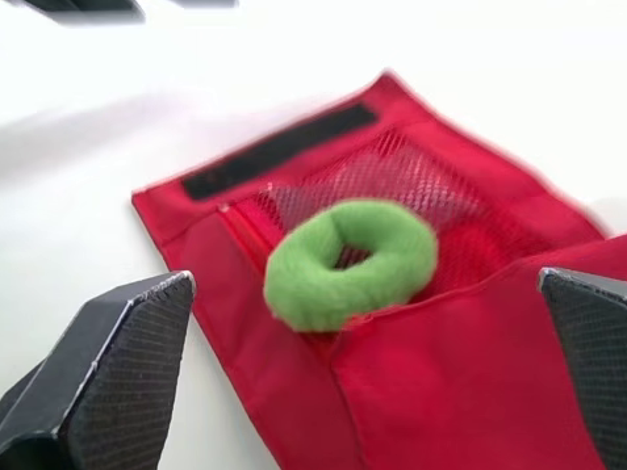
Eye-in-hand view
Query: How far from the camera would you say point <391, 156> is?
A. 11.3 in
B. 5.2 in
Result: A. 11.3 in
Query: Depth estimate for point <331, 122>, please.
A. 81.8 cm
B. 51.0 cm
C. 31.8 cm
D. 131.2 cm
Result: C. 31.8 cm
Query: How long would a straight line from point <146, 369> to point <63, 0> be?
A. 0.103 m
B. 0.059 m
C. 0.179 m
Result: C. 0.179 m
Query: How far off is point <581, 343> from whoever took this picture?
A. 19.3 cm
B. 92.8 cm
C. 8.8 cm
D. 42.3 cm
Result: C. 8.8 cm
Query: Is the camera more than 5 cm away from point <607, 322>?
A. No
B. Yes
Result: B. Yes
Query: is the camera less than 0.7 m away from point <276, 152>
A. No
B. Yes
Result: B. Yes
